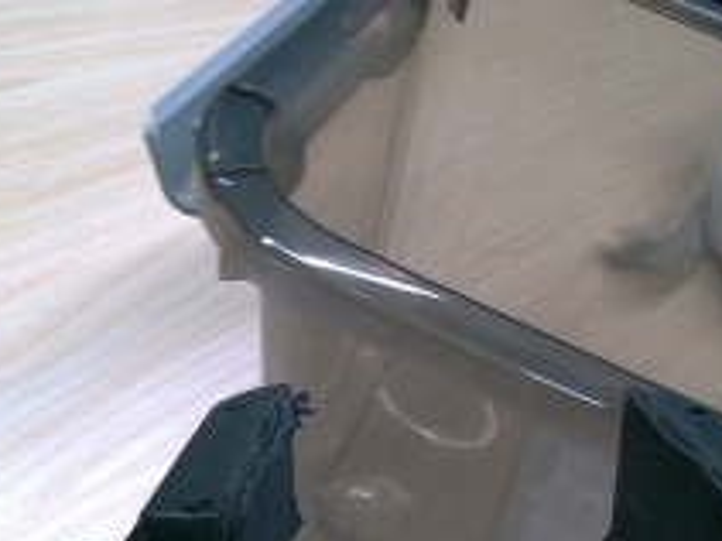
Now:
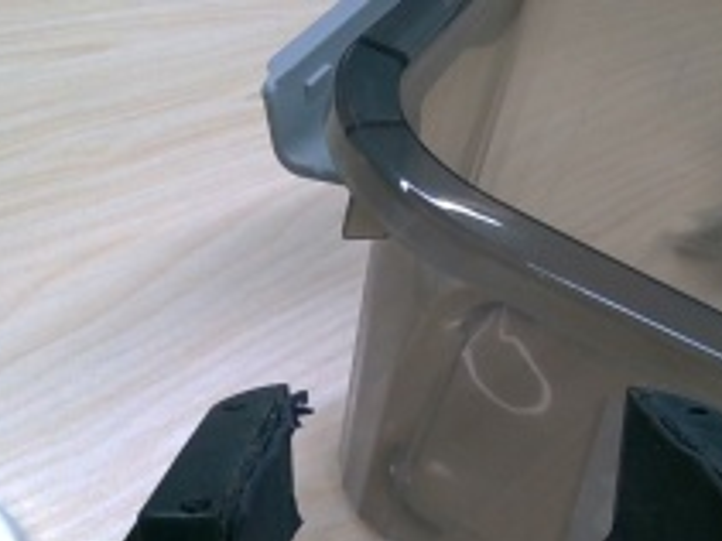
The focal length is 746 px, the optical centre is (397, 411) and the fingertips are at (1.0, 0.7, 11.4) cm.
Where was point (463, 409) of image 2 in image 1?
[381, 436]
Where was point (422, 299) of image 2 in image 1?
[322, 333]
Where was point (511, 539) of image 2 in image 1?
out of view
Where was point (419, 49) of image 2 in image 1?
[288, 93]
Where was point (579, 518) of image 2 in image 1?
[505, 536]
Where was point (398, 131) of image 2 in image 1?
[258, 179]
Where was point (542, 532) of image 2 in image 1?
out of view
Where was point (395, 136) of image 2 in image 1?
[256, 183]
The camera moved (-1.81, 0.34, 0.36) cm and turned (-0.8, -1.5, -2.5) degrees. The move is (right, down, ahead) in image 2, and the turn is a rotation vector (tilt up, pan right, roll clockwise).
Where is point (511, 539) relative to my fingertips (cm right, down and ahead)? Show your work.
Match in image 1: out of view, so can't triangulate
Depth by eye ~ 19.7 cm
Right of the camera = (x - centre x) * depth / focal length = (511 - 397) * 19.7 / 746 = 3.0 cm
Down from the camera = (y - centre y) * depth / focal length = (539 - 411) * 19.7 / 746 = 3.4 cm
Offset = (right, down, depth) - fingertips = (3.0, 3.4, 19.7) - (1.0, 0.7, 11.4) = (2.0, 2.7, 8.3) cm
Between the fingers? no
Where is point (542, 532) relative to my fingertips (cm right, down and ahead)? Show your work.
Match in image 1: out of view, so can't triangulate
Depth by eye ~ 18.9 cm
Right of the camera = (x - centre x) * depth / focal length = (542 - 397) * 18.9 / 746 = 3.7 cm
Down from the camera = (y - centre y) * depth / focal length = (532 - 411) * 18.9 / 746 = 3.1 cm
Offset = (right, down, depth) - fingertips = (3.7, 3.1, 18.9) - (1.0, 0.7, 11.4) = (2.7, 2.4, 7.5) cm
Between the fingers? no
